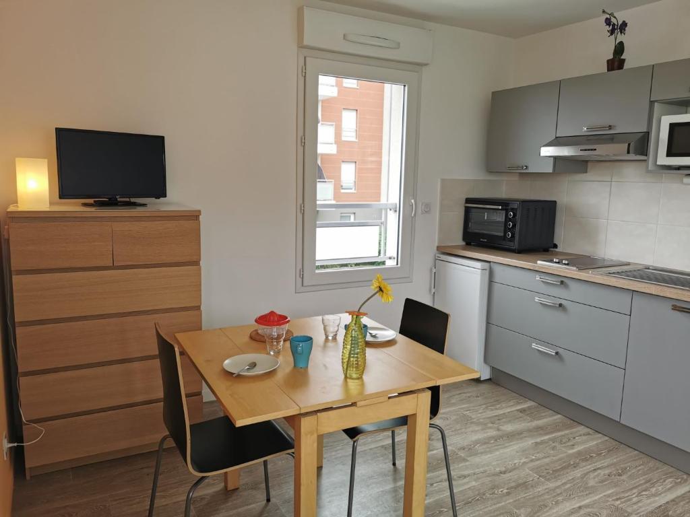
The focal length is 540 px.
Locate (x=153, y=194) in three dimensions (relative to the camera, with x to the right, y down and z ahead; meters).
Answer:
(-1.08, -0.36, 3.06)

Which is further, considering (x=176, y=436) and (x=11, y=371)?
(x=11, y=371)

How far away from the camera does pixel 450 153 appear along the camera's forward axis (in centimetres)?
436

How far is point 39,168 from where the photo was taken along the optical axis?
2.64 meters

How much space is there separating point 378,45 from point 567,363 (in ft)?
8.15

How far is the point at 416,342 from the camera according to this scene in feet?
8.61

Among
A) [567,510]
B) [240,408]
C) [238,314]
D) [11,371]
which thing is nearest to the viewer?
[240,408]

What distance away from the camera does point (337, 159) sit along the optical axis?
386 cm

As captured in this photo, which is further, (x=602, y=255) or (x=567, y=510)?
(x=602, y=255)

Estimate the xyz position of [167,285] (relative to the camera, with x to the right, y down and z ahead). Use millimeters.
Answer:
(-941, 141, 2871)

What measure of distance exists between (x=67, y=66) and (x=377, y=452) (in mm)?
2742

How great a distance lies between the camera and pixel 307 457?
1.88 meters

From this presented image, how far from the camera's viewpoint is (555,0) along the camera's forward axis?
3547 mm

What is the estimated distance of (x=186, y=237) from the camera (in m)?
2.88

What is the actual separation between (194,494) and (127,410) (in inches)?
23.4

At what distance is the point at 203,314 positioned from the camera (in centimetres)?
352

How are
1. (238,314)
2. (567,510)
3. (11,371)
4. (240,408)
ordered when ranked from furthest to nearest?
(238,314) → (11,371) → (567,510) → (240,408)

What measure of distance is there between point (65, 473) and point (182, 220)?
56.2 inches

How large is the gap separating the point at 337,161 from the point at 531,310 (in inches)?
66.8

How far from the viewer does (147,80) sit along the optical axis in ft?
10.4

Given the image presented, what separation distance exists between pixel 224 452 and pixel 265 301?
1719mm

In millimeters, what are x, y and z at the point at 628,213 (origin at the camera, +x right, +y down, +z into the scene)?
(1945, -312, 3719)

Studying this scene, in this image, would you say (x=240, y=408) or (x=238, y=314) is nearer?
(x=240, y=408)
